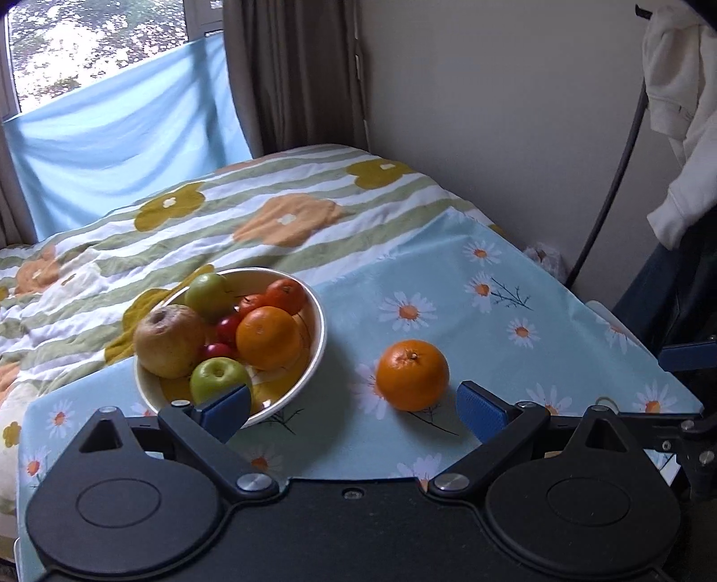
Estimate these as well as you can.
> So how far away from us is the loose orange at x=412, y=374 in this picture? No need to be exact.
Approximately 0.25 metres.
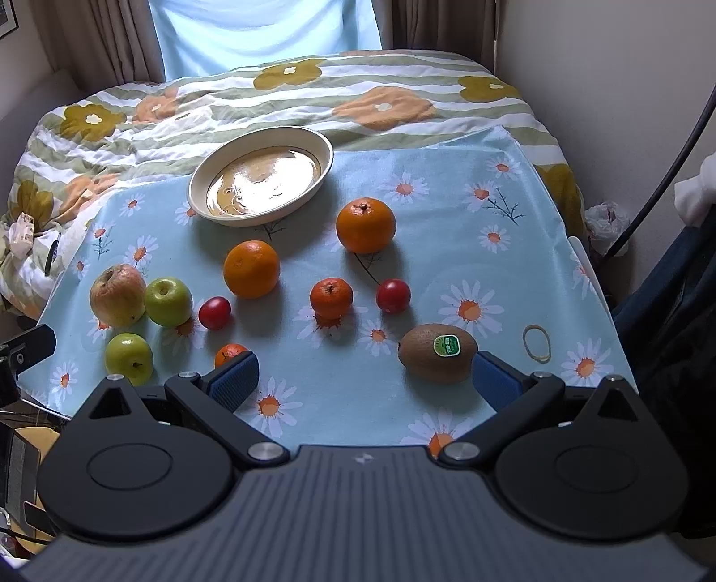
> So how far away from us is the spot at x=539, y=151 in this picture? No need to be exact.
Approximately 0.69 metres.
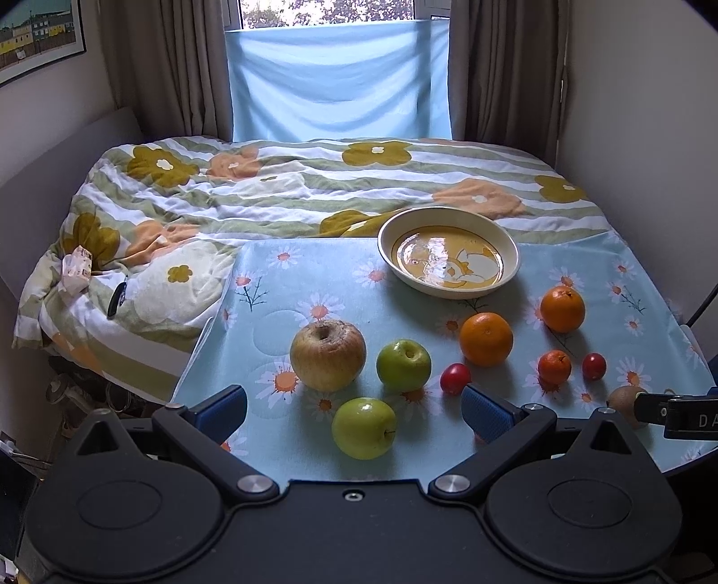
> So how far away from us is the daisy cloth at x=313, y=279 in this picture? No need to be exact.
Approximately 0.46 metres.
